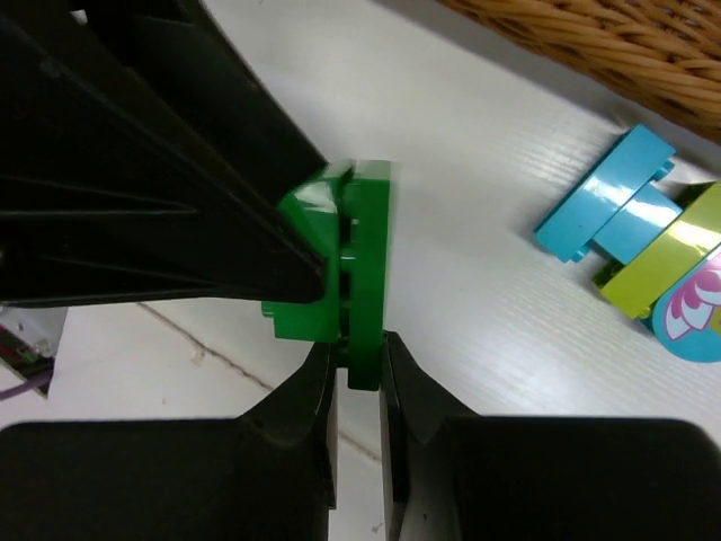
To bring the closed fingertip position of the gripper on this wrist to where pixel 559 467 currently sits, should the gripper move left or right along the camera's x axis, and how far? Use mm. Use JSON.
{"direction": "right", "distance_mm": 17}

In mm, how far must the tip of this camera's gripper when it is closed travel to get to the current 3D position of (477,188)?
128

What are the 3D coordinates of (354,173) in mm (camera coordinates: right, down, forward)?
(-4, -28, 122)

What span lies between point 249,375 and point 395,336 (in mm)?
200

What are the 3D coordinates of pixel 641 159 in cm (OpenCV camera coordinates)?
(11.5, -4.9, 18.5)

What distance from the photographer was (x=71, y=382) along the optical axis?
0.36m

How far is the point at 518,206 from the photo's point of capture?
0.23 metres

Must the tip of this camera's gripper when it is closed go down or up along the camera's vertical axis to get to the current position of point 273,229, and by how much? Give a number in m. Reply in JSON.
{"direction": "up", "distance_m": 0.032}

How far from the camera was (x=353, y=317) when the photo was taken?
0.12 metres

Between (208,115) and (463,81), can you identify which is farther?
(463,81)

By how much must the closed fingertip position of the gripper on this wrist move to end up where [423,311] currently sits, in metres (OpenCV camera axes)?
(0.034, -0.001, 0.110)

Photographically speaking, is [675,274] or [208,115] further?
[675,274]

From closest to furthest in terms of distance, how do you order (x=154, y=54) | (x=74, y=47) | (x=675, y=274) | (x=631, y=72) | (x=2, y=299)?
(x=74, y=47), (x=2, y=299), (x=154, y=54), (x=631, y=72), (x=675, y=274)

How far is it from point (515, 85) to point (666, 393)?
17.5 centimetres

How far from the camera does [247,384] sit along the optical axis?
0.30 meters

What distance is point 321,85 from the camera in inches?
10.13

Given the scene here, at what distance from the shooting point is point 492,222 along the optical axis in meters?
0.24

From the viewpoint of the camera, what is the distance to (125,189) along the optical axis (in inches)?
3.64

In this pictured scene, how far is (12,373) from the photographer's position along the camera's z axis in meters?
0.38

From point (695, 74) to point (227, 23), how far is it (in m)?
0.25

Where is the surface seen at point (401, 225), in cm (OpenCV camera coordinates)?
(1.9, -2.9, 25.5)

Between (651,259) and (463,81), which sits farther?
(463,81)

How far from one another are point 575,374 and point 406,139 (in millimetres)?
158

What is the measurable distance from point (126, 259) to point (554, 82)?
0.21 m

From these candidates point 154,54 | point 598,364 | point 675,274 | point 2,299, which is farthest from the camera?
point 598,364

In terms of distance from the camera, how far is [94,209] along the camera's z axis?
9.1 centimetres

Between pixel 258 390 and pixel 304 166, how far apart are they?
0.20m
